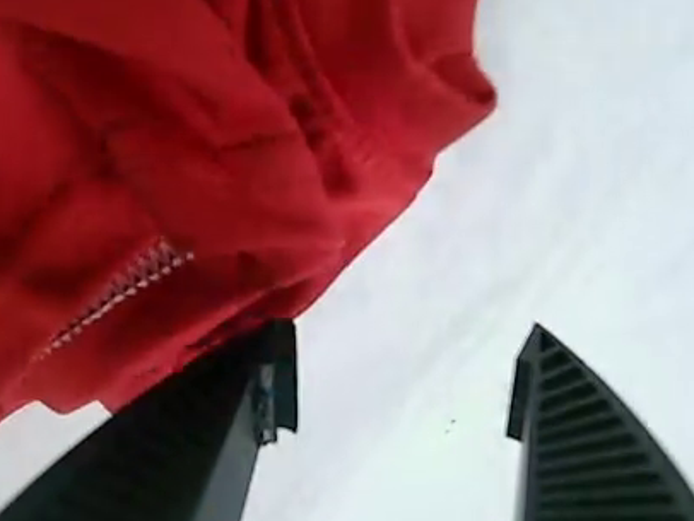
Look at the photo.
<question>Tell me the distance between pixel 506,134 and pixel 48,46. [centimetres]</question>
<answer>8.5 cm</answer>
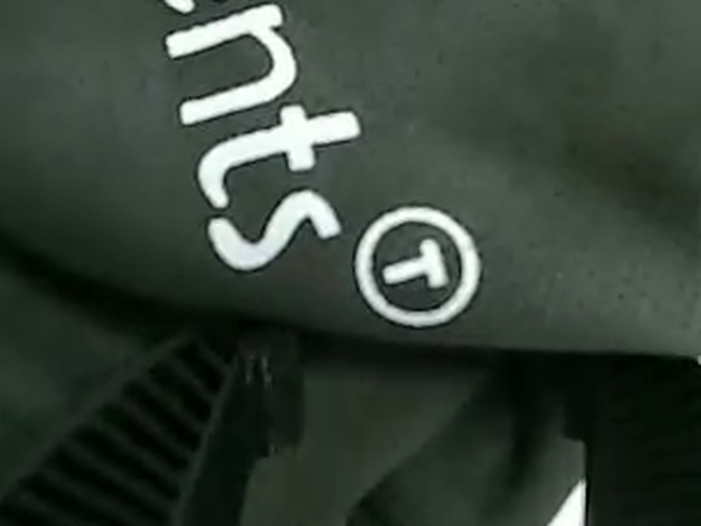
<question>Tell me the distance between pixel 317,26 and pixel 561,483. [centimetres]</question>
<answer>6.3 cm</answer>
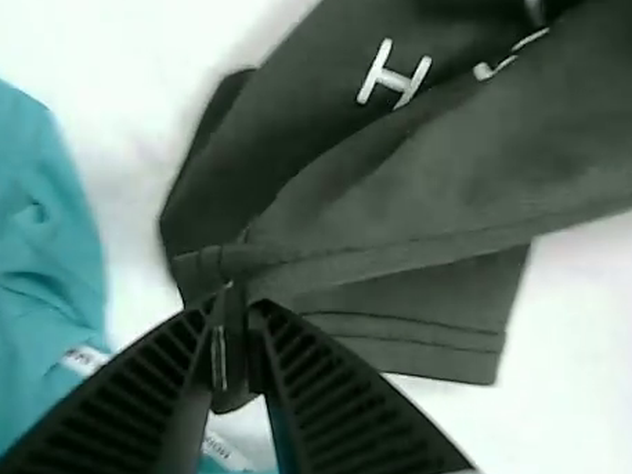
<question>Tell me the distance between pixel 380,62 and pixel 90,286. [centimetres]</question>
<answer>11.8 cm</answer>
